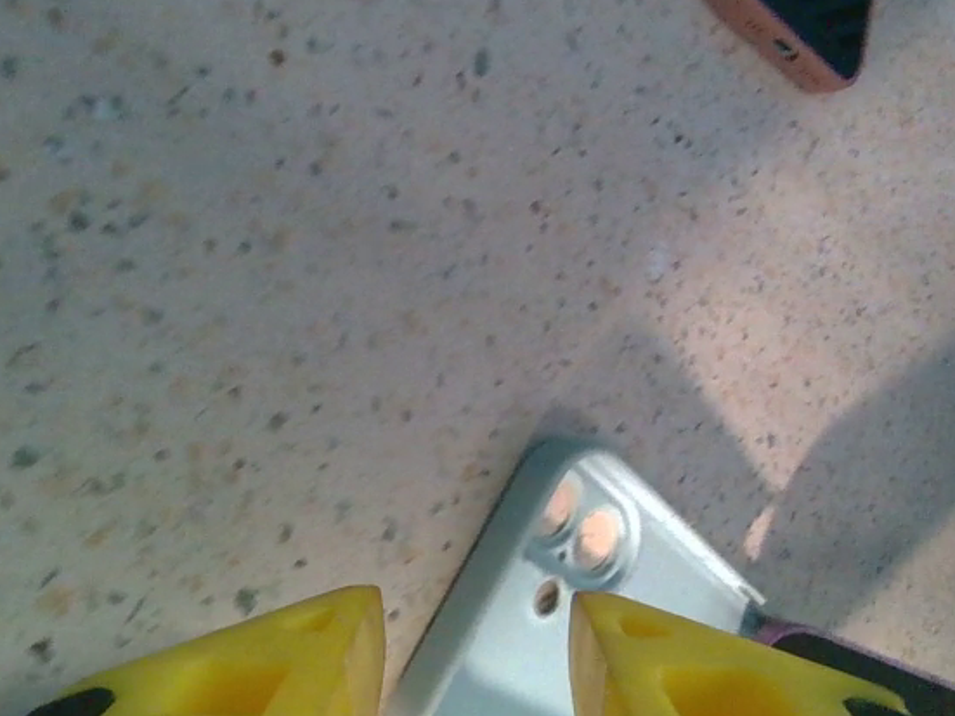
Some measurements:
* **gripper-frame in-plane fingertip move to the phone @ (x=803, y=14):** right by 9 cm / up by 8 cm
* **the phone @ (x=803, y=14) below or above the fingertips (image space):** above
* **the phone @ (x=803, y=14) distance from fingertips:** 18 cm
